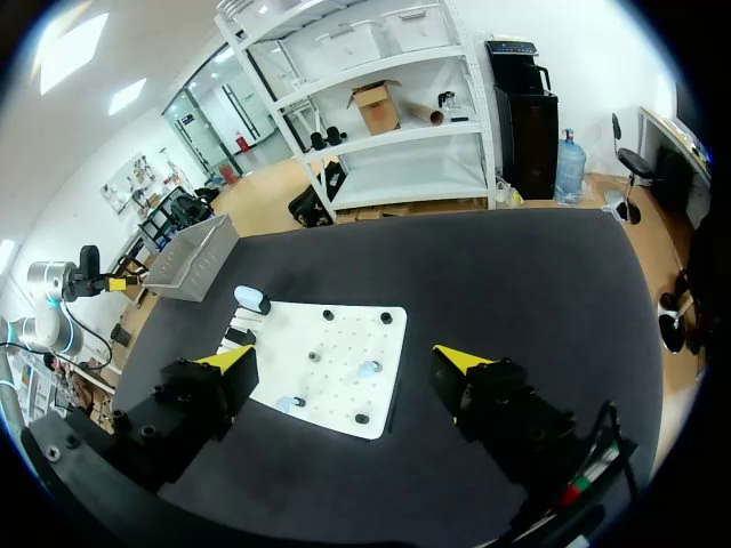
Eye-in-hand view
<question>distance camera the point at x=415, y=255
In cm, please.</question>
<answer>Around 34.3 centimetres.</answer>
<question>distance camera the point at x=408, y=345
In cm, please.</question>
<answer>Around 26.0 centimetres.</answer>
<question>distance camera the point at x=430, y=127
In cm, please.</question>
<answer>Around 104.3 centimetres.</answer>
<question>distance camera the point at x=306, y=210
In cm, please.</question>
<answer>Around 179.3 centimetres.</answer>
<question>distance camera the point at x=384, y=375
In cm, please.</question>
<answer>Around 24.3 centimetres.</answer>
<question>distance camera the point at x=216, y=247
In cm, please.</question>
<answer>Around 53.0 centimetres.</answer>
